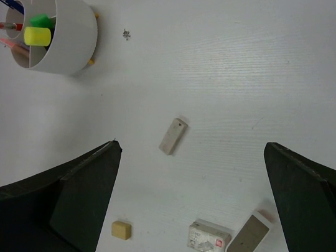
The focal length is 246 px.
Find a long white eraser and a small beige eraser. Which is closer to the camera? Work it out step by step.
Long white eraser: pixel (173, 136), depth ≈ 35.5 cm
Small beige eraser: pixel (121, 229), depth ≈ 39.8 cm
Comparison: 35.5 < 39.8
Closer: long white eraser
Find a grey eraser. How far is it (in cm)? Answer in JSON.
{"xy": [247, 240], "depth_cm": 27.3}
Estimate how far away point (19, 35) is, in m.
0.383
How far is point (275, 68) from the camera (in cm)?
29.7
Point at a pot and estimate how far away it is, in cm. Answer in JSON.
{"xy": [68, 33], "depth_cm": 38.5}
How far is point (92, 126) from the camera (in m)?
0.459
